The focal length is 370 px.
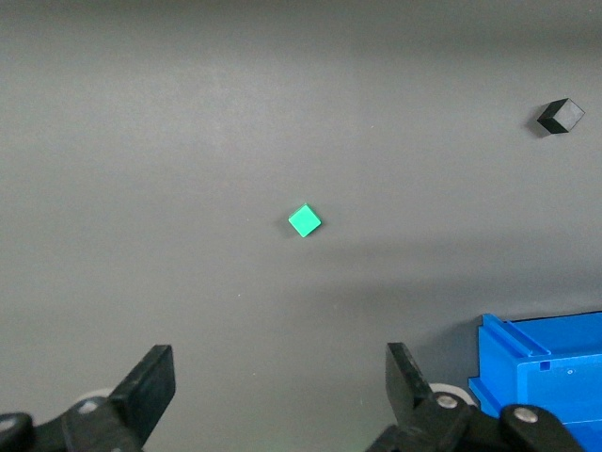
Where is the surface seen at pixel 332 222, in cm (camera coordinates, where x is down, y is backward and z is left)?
(-1.2, -58.1, -4.5)

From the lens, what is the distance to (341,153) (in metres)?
0.561

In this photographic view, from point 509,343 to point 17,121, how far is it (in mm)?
803

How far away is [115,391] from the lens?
0.384ft

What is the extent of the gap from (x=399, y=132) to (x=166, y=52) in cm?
36.7

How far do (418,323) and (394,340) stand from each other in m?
0.049

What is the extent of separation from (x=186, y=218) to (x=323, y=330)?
0.949 ft

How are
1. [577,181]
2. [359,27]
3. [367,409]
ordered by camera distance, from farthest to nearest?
[367,409]
[577,181]
[359,27]

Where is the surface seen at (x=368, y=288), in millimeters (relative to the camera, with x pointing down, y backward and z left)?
(96, -602, -106)

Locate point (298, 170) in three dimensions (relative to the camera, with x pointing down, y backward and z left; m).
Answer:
(-0.092, -0.566, 0.008)

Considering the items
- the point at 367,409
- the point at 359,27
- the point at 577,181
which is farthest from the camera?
the point at 367,409

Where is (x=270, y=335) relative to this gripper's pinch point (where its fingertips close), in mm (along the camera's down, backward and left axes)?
(116, -452, 46)

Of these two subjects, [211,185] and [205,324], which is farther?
[205,324]

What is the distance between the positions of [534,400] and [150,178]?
2.470ft

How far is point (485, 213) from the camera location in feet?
1.903

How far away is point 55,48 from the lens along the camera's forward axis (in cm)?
52.9

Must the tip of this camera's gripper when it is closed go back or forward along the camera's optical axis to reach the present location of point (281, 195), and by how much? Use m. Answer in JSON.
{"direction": "forward", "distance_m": 0.408}

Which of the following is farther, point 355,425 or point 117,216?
point 355,425

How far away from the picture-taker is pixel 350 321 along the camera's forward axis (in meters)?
0.612

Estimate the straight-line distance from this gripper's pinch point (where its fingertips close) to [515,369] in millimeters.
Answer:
440

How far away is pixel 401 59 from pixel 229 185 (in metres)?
0.319

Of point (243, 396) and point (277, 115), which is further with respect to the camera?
point (243, 396)

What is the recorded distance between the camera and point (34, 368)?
623 millimetres

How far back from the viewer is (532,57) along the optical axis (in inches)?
21.18

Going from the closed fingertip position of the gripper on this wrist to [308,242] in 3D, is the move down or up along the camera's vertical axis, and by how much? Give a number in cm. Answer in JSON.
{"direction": "up", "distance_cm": 4.2}

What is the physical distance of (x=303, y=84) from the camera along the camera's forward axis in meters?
0.542

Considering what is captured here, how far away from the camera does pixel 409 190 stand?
57.2cm
